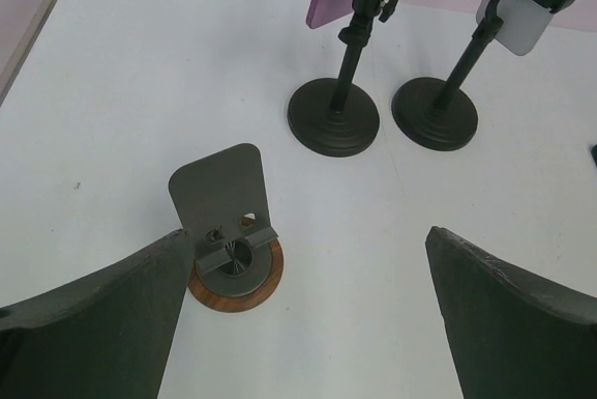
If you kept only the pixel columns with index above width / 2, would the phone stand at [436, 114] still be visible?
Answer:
yes
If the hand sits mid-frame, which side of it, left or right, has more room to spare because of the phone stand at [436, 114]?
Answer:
left
